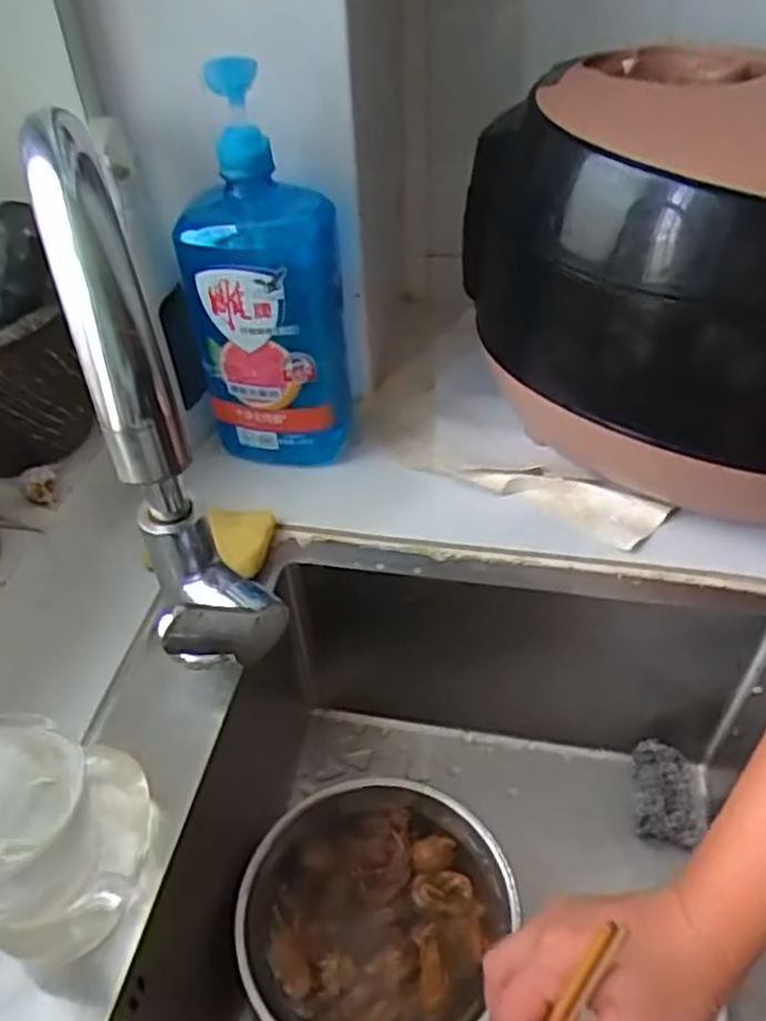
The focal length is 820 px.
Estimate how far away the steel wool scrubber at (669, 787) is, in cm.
64.1
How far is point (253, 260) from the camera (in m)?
0.567
